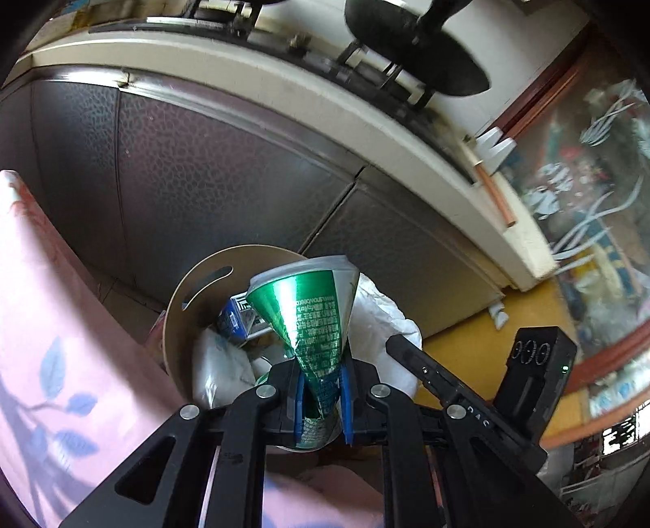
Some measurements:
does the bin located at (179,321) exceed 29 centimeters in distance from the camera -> no
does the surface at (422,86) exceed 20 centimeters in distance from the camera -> yes
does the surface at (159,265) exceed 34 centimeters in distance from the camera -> yes
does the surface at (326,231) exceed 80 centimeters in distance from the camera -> no
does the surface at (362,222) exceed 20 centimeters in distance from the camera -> yes
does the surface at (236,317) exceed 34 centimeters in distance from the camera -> no
